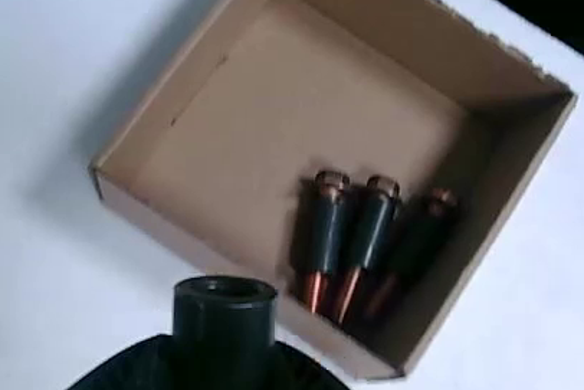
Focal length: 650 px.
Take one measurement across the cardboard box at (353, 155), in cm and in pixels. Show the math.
Real span ≈ 15.1 cm
Edge pixels: (188, 41), (488, 248)
Apparent span = sqrt((488 - 188)^2 + (248 - 41)^2) = 364 px
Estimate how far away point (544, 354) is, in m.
0.32
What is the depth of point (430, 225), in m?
0.30
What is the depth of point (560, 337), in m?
0.32
